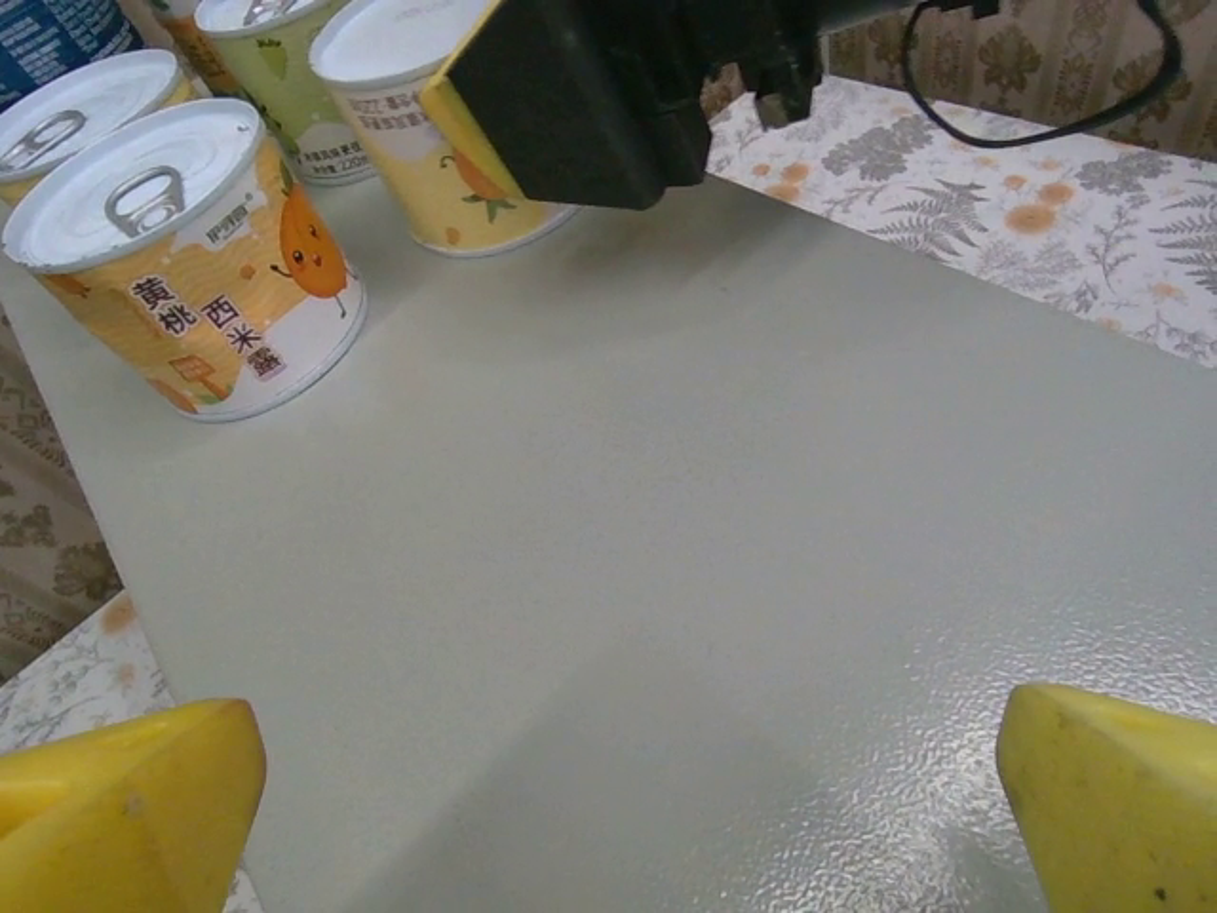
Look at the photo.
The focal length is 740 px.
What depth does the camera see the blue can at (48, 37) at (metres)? 0.262 m.
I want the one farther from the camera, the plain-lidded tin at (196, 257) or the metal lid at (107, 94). The metal lid.
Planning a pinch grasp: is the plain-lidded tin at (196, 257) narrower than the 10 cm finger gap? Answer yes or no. Yes.
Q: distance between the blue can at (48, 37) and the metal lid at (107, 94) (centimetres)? 4.3 cm.
